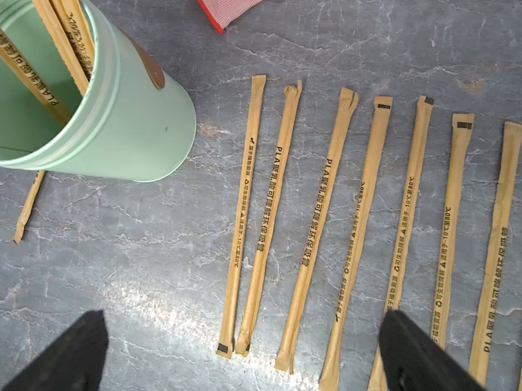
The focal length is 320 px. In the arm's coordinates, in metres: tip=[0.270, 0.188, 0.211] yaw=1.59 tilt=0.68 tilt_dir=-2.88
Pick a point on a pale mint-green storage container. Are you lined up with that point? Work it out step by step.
Pale mint-green storage container: at (126, 129)
Going straight down, the gripper lands at: (283, 256)
Error right in the picture ≈ -0.091 m
Error up in the picture ≈ 0.083 m
Picture right, in the arm's axes = (cos(yaw), sin(yaw)) = (cos(1.59), sin(1.59)) = (-0.019, 1.000)
Picture up, in the arm's axes = (-sin(yaw), cos(yaw)) = (-1.000, -0.019)
Move = error right × picture right + error up × picture up = -0.091 × (-0.019, 1.000) + 0.083 × (-1.000, -0.019) = (-0.081, -0.093) m
New position = tip + move = (0.270, 0.188) + (-0.081, -0.093) = (0.189, 0.095) m
Distance to move = √((-0.081)² + (-0.093)²) = 0.123 m
Lined up (within 0.02 m)? 0.123 ≥ 0.02, so no
